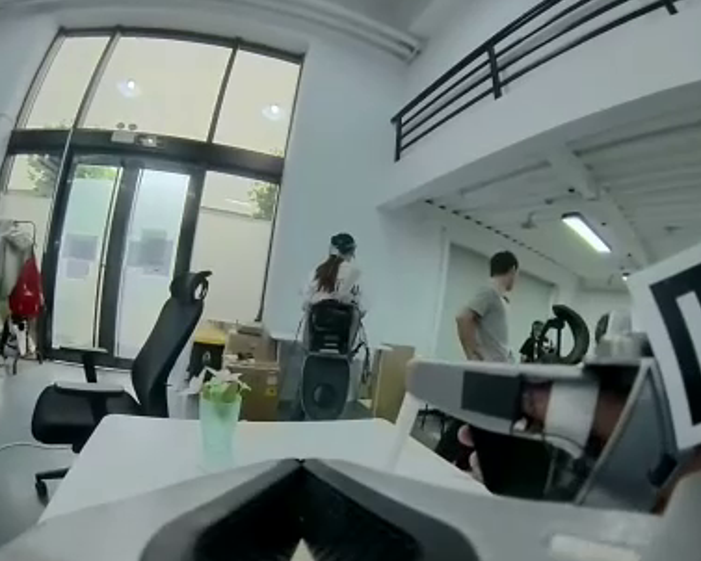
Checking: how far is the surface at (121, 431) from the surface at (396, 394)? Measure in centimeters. It's about 334 cm.
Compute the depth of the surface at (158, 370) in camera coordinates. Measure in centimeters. The surface at (158, 370) sits about 99 cm away.
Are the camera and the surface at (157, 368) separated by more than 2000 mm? No.
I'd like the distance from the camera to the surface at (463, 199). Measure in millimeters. The surface at (463, 199) sits about 3388 mm away.
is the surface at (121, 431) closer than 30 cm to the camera No.
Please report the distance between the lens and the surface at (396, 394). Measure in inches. Depth: 132 in.
